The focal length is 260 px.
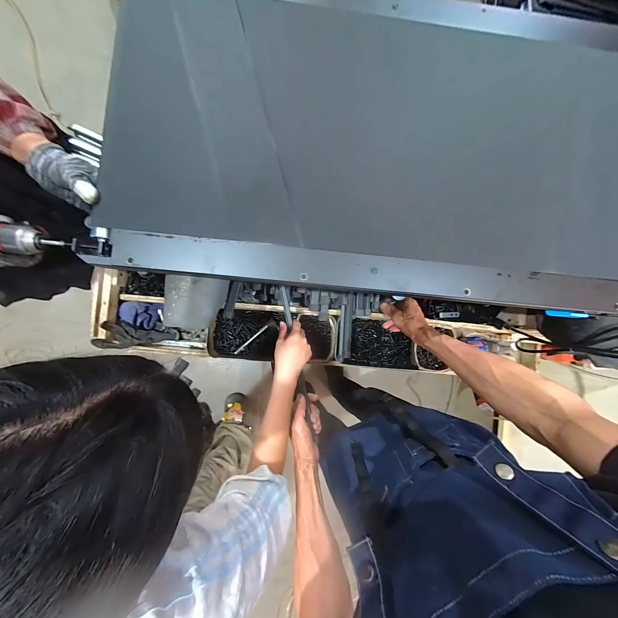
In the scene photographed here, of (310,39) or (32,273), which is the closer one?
(310,39)

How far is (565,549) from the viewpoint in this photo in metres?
0.191

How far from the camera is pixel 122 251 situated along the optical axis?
38.0cm

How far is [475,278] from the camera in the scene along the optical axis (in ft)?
1.319

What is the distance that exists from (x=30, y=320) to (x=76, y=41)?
4.471ft

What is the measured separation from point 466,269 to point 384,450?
0.401 metres

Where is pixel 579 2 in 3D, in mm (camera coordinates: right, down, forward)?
(1030, -1167, 988)

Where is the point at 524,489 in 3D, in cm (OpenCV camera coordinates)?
(19.4, 16.2, 23.3)

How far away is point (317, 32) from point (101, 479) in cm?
65.8

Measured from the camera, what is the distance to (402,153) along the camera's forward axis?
604 mm

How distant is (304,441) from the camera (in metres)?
0.516

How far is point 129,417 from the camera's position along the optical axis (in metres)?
0.166

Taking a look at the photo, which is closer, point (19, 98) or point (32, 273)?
point (19, 98)

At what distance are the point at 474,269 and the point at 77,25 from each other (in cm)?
211.9

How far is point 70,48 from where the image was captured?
124.6 cm

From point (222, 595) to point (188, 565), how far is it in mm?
46

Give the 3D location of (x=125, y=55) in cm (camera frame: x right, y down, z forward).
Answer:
(-27.7, -38.2, 39.1)

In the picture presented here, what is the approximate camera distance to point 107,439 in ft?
0.487

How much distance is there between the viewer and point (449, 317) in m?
0.690

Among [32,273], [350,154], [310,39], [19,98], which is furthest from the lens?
[32,273]

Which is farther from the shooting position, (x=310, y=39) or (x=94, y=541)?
(x=310, y=39)

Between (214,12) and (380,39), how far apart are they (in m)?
0.290

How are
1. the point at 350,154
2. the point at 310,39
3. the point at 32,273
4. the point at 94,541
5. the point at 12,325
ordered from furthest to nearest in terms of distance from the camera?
the point at 12,325 → the point at 32,273 → the point at 350,154 → the point at 310,39 → the point at 94,541
